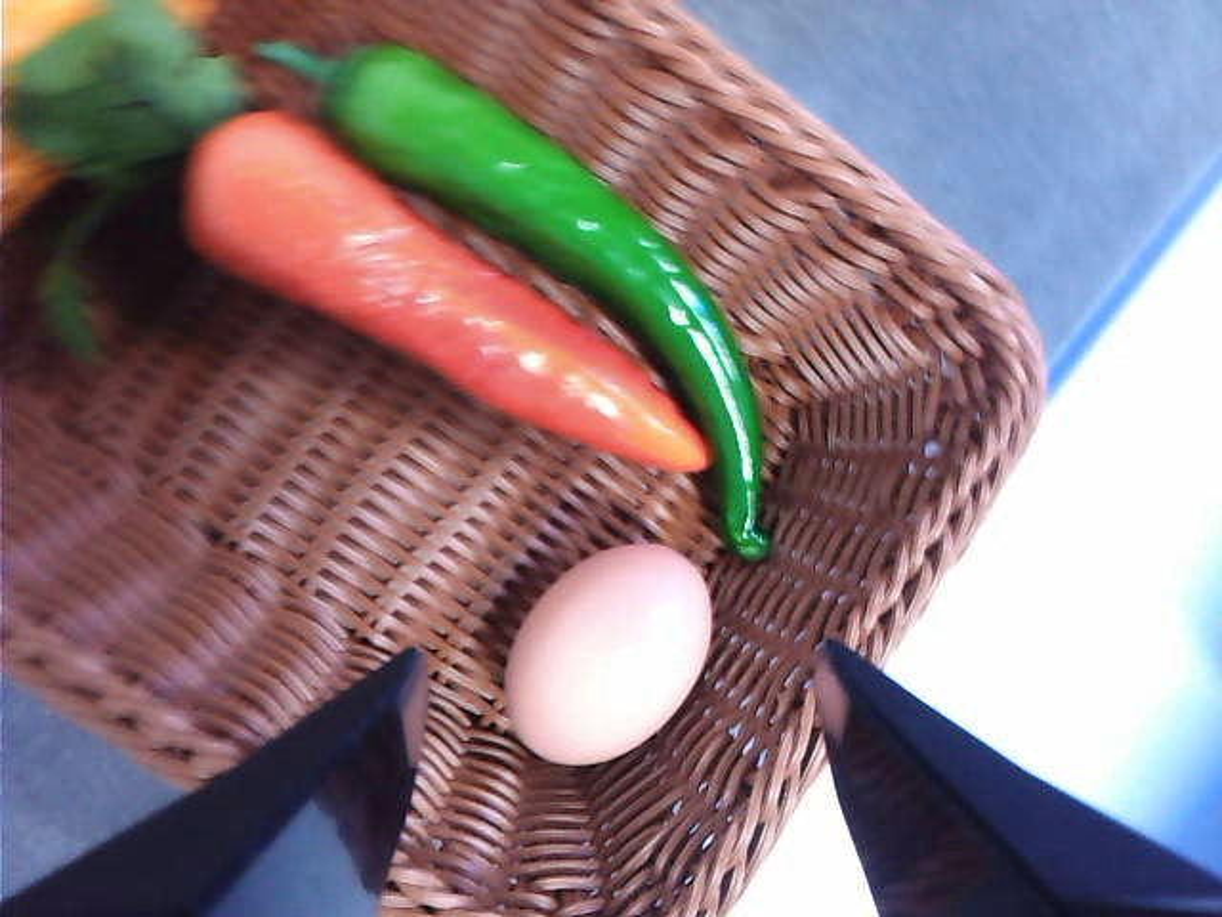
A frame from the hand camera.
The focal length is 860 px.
Would it be wrong to say the part of the basket located at column 256, row 505 is in the right half of the picture? Answer: Yes
Suppose I flip the picture like a mirror. Where does the green pepper located at column 409, row 115 land relative to the egg located at column 608, row 650: left or right? Answer: Right
If the green pepper located at column 409, row 115 and the egg located at column 608, row 650 were packed into a tray keeping their left-to-right order from the photo, which end would the egg located at column 608, row 650 go in, right or left? Answer: Right
